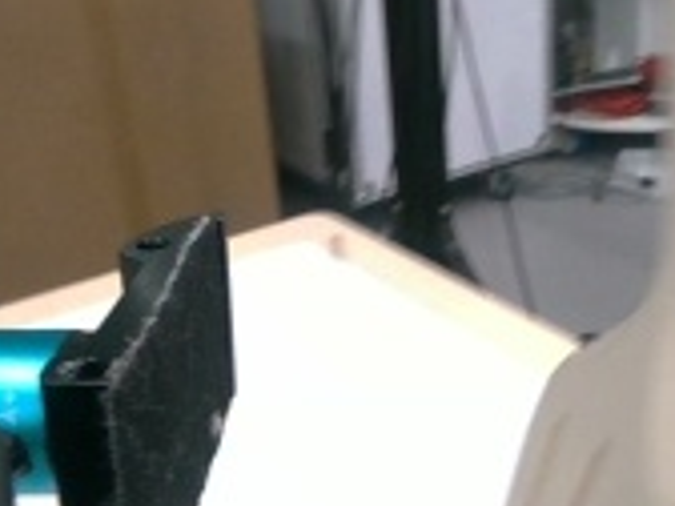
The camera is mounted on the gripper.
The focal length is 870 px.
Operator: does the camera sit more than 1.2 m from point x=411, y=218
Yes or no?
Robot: Yes
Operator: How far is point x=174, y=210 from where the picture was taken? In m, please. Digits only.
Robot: 2.14
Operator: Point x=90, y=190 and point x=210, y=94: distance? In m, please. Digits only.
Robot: 0.36
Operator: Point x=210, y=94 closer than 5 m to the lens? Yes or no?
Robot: Yes
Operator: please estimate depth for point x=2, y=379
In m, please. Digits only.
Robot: 0.08
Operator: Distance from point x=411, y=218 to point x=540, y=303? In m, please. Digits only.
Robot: 0.56
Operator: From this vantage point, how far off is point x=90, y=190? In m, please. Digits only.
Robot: 2.06
